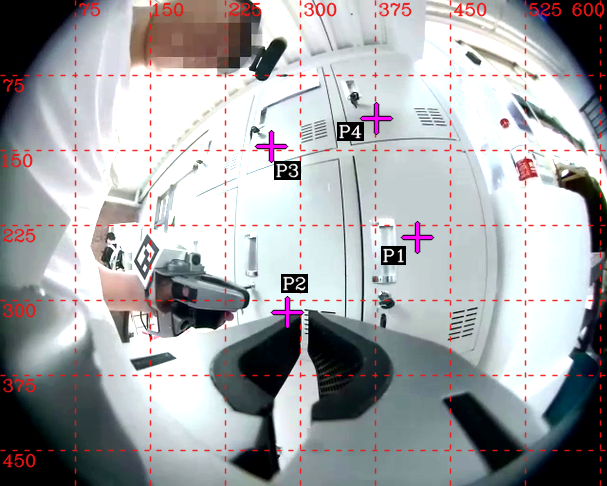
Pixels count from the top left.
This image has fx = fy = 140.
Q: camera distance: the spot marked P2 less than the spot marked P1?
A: no
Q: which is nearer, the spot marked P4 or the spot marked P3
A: the spot marked P4
